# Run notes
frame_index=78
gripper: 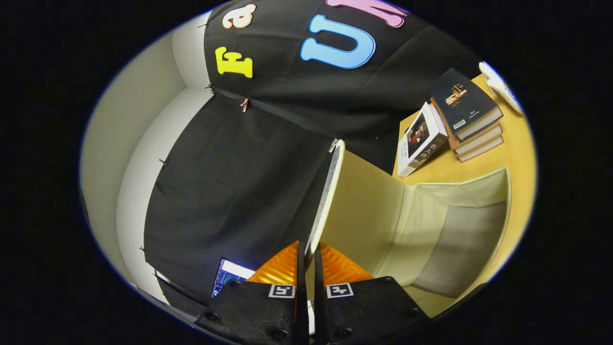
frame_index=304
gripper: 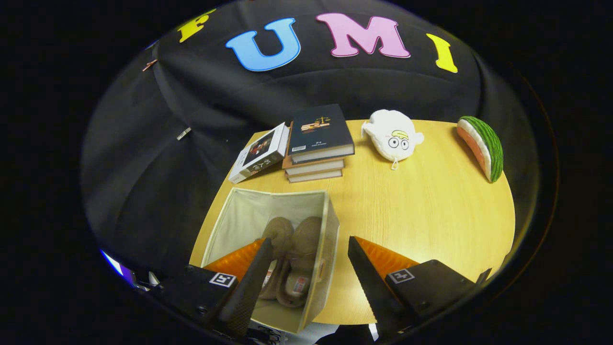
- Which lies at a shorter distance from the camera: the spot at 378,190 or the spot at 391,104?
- The spot at 378,190.
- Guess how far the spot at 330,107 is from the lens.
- 52.7 centimeters.
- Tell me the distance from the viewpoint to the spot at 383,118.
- 41.2 centimeters.
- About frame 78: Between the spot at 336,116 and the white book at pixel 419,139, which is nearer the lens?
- The white book at pixel 419,139.
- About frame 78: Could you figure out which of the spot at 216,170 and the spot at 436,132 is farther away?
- The spot at 216,170.
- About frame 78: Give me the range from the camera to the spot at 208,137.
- 92.3 centimeters.
